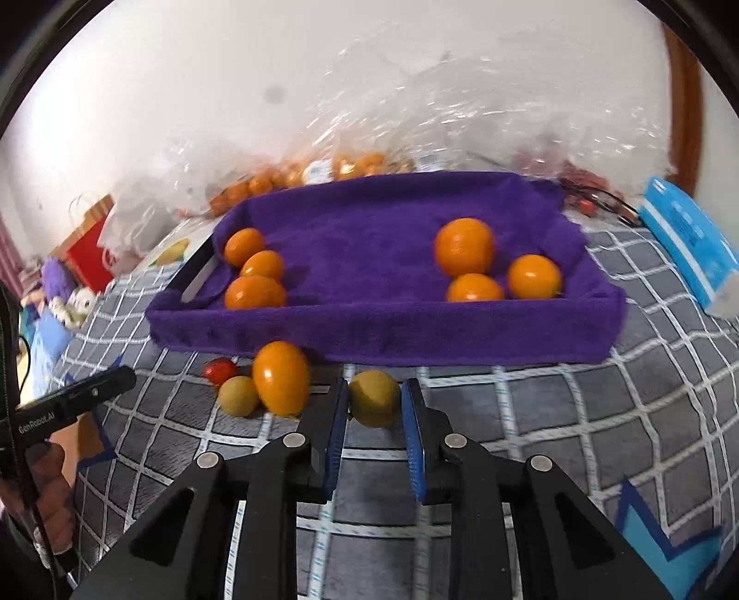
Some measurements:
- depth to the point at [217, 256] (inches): 10.1
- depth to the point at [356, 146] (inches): 13.9
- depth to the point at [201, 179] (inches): 12.8
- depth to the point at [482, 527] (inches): 1.8
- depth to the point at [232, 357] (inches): 7.0
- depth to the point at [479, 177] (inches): 10.2
